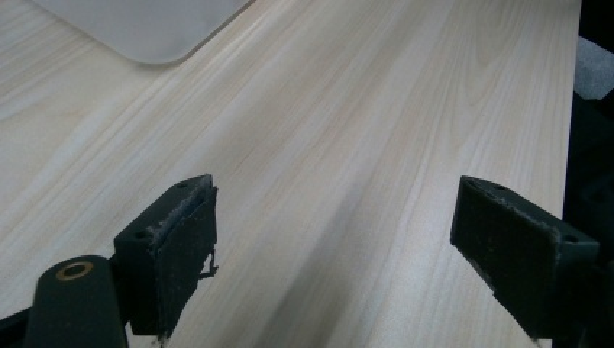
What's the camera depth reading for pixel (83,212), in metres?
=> 0.128 m.
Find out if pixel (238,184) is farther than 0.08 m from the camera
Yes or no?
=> Yes.
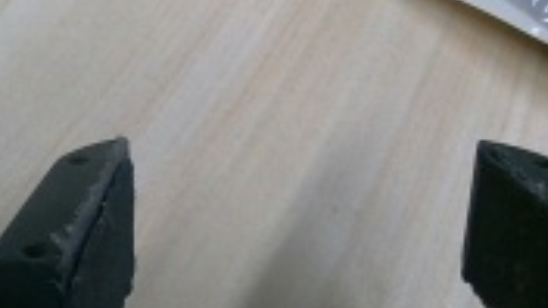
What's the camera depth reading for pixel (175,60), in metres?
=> 0.140 m.
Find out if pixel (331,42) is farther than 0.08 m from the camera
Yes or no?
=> Yes.
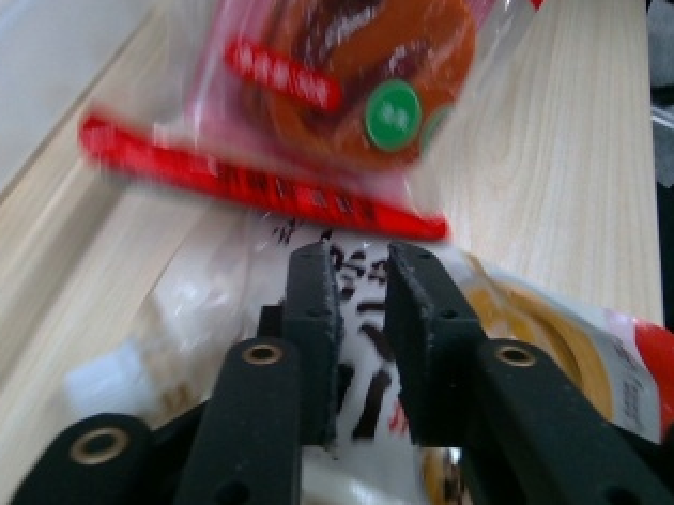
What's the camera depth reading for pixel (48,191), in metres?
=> 0.141 m.
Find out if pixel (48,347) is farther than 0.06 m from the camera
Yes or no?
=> Yes.
